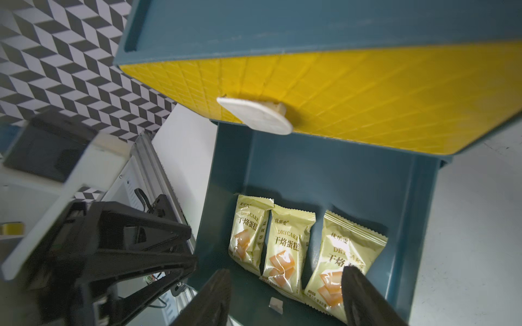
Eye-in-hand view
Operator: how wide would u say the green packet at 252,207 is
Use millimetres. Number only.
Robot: 41
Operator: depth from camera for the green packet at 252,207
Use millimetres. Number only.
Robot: 222
